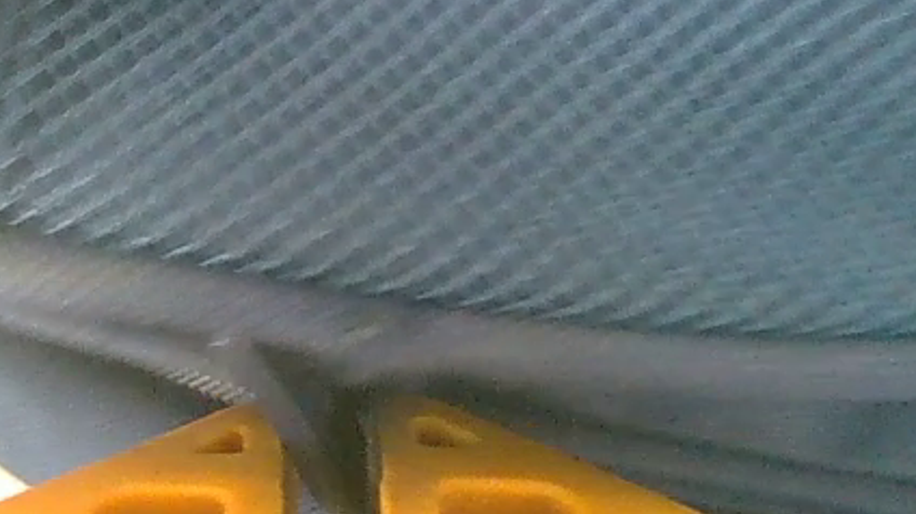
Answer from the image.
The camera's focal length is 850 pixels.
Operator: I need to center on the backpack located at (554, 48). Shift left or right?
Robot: Right
